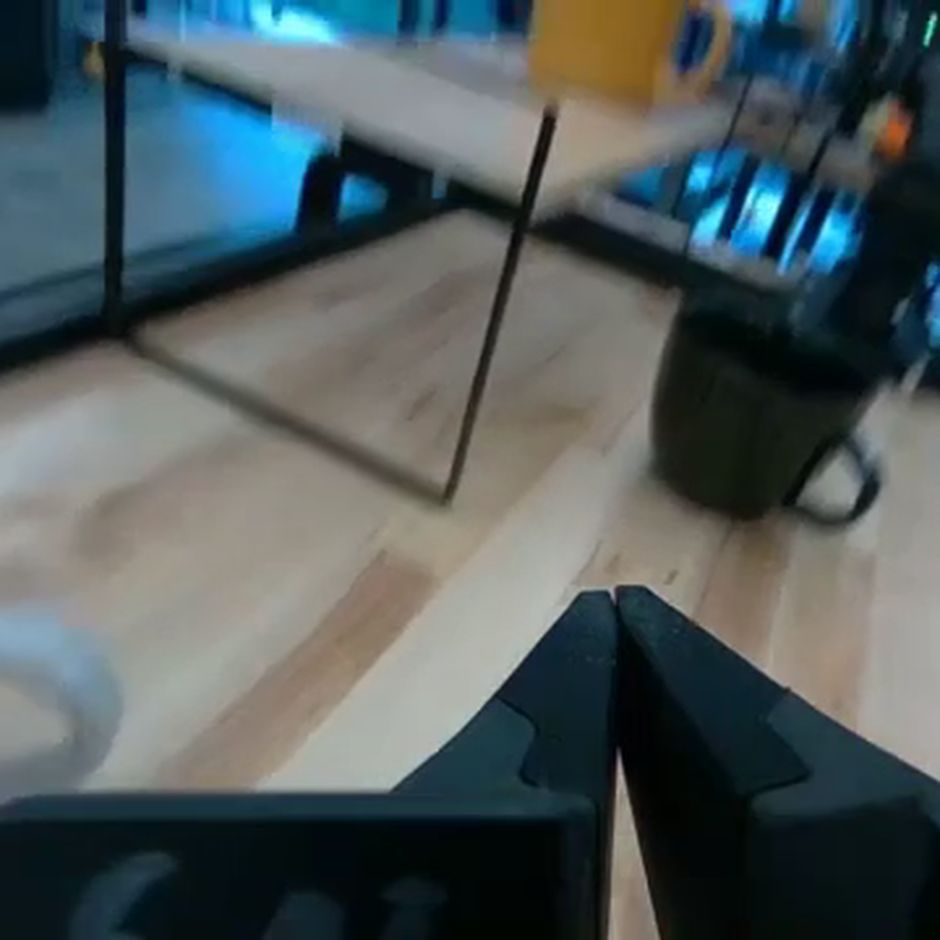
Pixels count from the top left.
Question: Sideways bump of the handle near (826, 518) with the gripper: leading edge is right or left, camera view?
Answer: right

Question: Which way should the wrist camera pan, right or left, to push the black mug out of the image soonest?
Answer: left

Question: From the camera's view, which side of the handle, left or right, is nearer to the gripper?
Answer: left

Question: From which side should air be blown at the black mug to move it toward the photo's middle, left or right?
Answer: right

